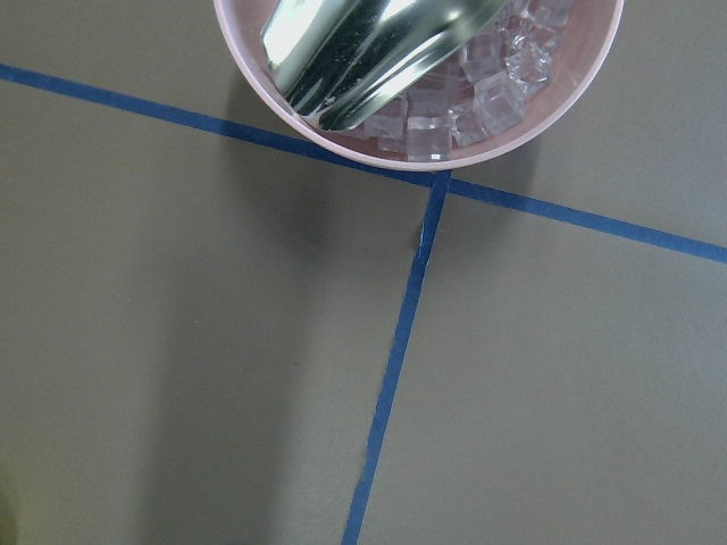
Estimate how far from the lens point column 203, row 246 is. Answer in a sentence. Answer: Point column 203, row 246 has a depth from the camera of 34.4 centimeters.
How far does point column 203, row 246 sit from point column 2, row 302? Answer in a sentence. Answer: Between point column 2, row 302 and point column 203, row 246, the distance is 13.6 centimeters.
Quick one: depth of point column 2, row 302? Answer in a sentence. Answer: The depth of point column 2, row 302 is 34.1 centimeters.
Which of point column 471, row 413 and point column 250, row 44 is the camera farther from? Answer in a sentence. Answer: Between point column 471, row 413 and point column 250, row 44, the one lying at greater depth is point column 471, row 413.
How far away from the viewer does point column 7, row 492 sit? Answer in a sentence. Answer: The depth of point column 7, row 492 is 34.1 centimeters.
